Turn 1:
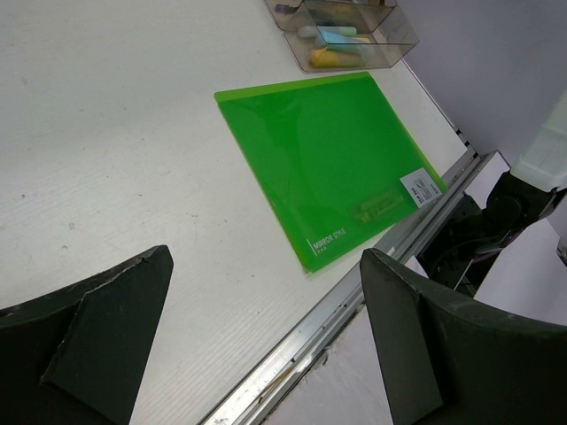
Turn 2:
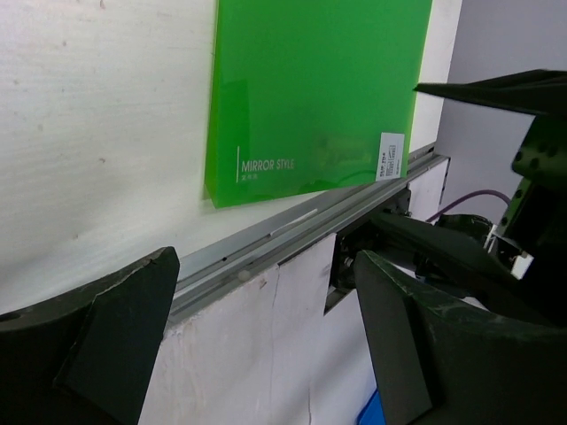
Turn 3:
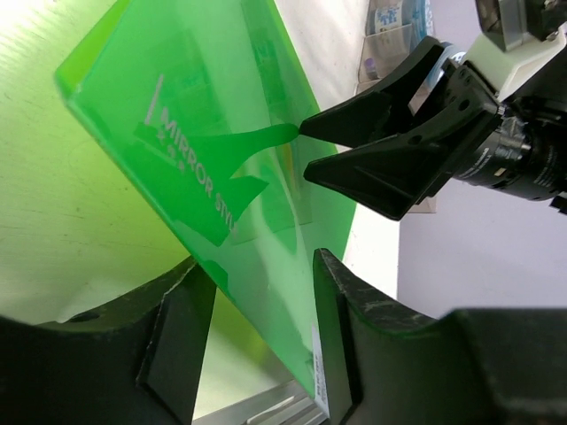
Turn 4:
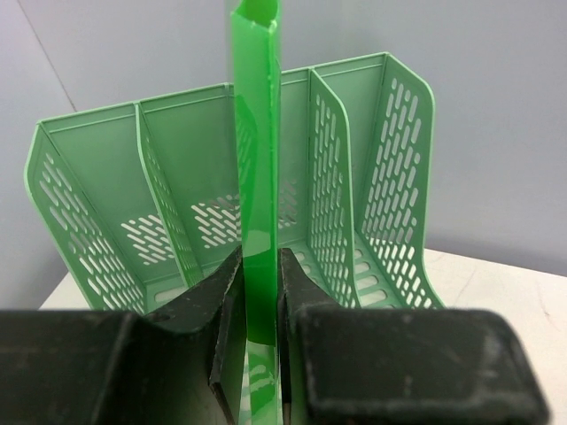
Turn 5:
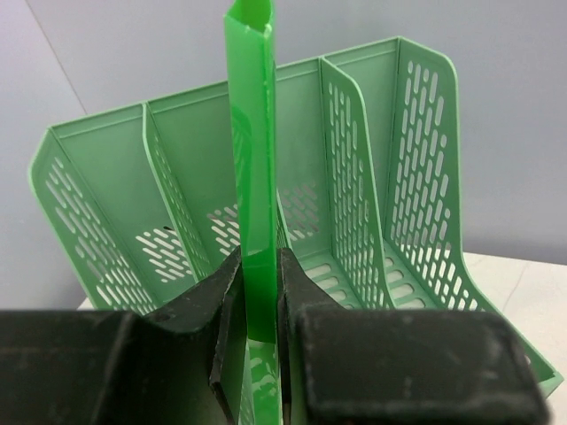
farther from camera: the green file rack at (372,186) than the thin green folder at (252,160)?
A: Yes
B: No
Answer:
A
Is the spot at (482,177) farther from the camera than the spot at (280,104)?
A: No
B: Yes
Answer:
B
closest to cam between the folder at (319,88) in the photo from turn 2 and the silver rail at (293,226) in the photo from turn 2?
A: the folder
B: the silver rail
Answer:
A
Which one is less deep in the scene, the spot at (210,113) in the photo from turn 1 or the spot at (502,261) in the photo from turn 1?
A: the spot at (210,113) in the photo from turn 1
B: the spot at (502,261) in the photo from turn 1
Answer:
A
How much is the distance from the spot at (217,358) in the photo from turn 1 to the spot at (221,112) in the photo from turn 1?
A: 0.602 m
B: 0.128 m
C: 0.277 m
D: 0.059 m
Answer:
C
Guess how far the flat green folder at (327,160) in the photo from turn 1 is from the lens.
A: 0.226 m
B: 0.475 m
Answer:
B
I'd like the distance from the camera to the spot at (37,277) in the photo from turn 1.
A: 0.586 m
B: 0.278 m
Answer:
B
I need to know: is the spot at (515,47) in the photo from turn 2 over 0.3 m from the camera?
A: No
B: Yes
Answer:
B
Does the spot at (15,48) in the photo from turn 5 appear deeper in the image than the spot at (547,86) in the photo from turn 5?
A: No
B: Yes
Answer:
B
